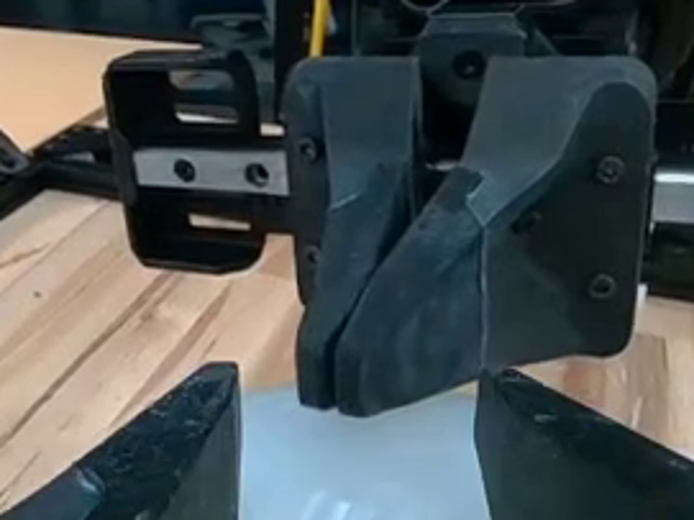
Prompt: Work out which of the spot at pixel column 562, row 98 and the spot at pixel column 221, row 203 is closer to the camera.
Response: the spot at pixel column 562, row 98

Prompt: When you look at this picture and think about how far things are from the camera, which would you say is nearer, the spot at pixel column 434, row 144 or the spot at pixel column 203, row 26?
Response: the spot at pixel column 434, row 144

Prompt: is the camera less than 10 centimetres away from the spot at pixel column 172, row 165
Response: no

